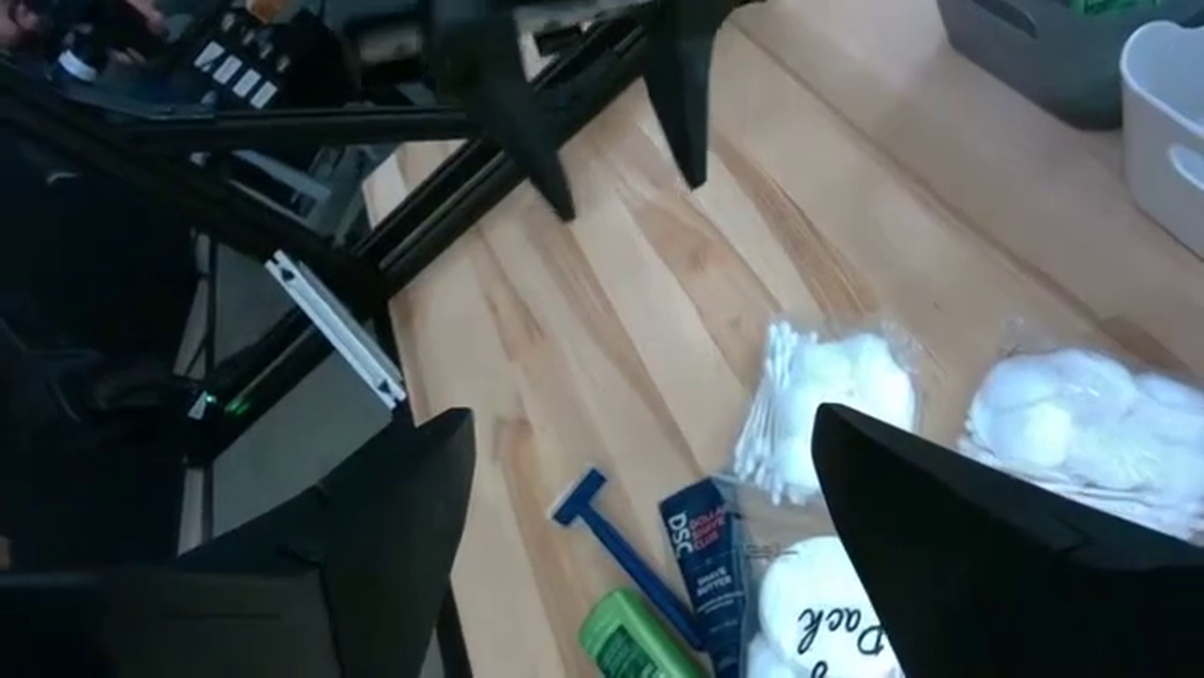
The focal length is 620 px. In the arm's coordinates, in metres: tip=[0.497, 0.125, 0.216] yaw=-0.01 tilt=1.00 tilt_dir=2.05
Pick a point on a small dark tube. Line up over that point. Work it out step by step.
Small dark tube: at (697, 516)
Going straight down, the gripper lands at: (920, 565)
Gap right in the picture ≈ -0.101 m
Gap up in the picture ≈ 0.031 m
Picture right, in the arm's axes = (cos(yaw), sin(yaw)) = (cos(-0.01), sin(-0.01)) = (1.000, -0.010)
Picture up, in the arm's axes = (-sin(yaw), cos(yaw)) = (0.010, 1.000)
Move = gap right * picture right + gap up * picture up = -0.101 * (1.000, -0.010) + 0.031 * (0.010, 1.000) = (-0.101, 0.032) m
Goal = tip + move = (0.497, 0.125) + (-0.101, 0.032) = (0.396, 0.157) m
Length of the move = sqrt((-0.101)^2 + 0.032^2) = 0.106 m
Lined up before the move (within 0.02 m)? 0.106 >= 0.02, so no
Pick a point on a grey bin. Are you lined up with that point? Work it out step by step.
Grey bin: at (1046, 48)
Going straight down, the gripper lands at: (920, 565)
Gap right in the picture ≈ 0.106 m
Gap up in the picture ≈ 0.206 m
Picture right, in the arm's axes = (cos(yaw), sin(yaw)) = (cos(-0.01), sin(-0.01)) = (1.000, -0.010)
Picture up, in the arm's axes = (-sin(yaw), cos(yaw)) = (0.010, 1.000)
Move = gap right * picture right + gap up * picture up = 0.106 * (1.000, -0.010) + 0.206 * (0.010, 1.000) = (0.108, 0.205) m
Goal = tip + move = (0.497, 0.125) + (0.108, 0.205) = (0.605, 0.330) m
Length of the move = sqrt(0.108^2 + 0.205^2) = 0.232 m
Lined up (within 0.02 m)? 0.232 >= 0.02, so no
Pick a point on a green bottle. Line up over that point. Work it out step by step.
Green bottle: at (629, 643)
Going straight down, the gripper lands at: (920, 565)
Gap right in the picture ≈ -0.132 m
Gap up in the picture ≈ -0.029 m
Picture right, in the arm's axes = (cos(yaw), sin(yaw)) = (cos(-0.01), sin(-0.01)) = (1.000, -0.010)
Picture up, in the arm's axes = (-sin(yaw), cos(yaw)) = (0.010, 1.000)
Move = gap right * picture right + gap up * picture up = -0.132 * (1.000, -0.010) + (-0.029) * (0.010, 1.000) = (-0.132, -0.028) m
Goal = tip + move = (0.497, 0.125) + (-0.132, -0.028) = (0.365, 0.097) m
Length of the move = sqrt((-0.132)^2 + (-0.028)^2) = 0.135 m
Lined up before the move (within 0.02 m)? 0.135 >= 0.02, so no
